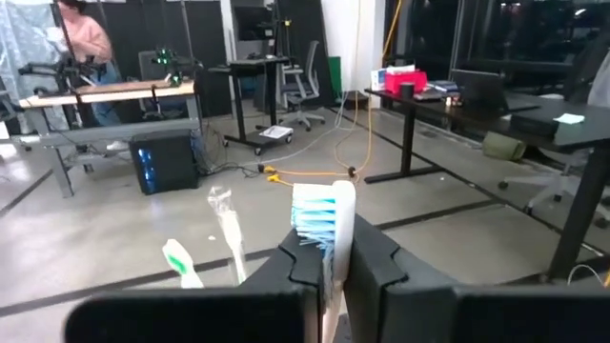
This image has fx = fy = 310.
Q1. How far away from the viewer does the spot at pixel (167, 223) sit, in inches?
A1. 85.7 in

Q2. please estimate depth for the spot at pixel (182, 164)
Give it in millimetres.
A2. 2585 mm

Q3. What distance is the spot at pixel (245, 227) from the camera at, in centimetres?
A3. 209.7 cm

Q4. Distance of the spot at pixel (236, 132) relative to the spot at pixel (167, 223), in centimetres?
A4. 173.9 cm

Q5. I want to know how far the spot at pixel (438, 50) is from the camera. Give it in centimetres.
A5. 382.0 cm

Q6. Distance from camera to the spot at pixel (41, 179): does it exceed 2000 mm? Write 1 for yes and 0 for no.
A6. 1

